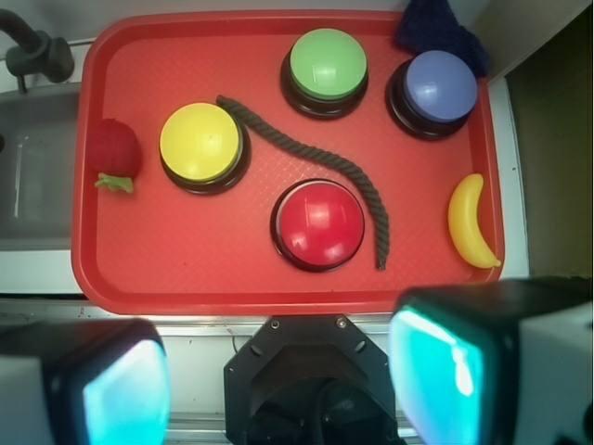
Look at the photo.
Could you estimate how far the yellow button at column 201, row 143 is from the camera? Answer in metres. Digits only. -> 0.255
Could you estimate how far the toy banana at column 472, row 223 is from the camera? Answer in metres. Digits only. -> 0.263
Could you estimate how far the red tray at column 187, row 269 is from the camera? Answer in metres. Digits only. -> 0.280
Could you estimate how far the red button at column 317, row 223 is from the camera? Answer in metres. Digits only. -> 0.250
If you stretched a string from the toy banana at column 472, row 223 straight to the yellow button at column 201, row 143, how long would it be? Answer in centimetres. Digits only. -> 24.5
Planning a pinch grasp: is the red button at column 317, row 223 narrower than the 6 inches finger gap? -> Yes.
